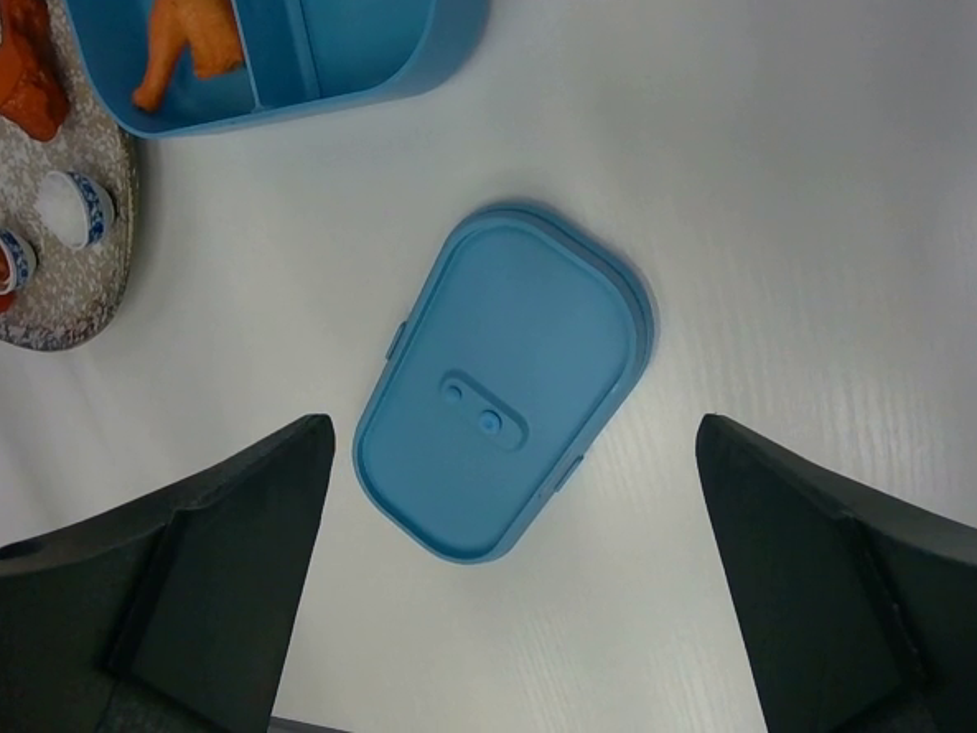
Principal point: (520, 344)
xyz of the lid relative to the camera, in inches, axes x right, y down, z forward. Answer: (0.0, 0.0, 10.9)
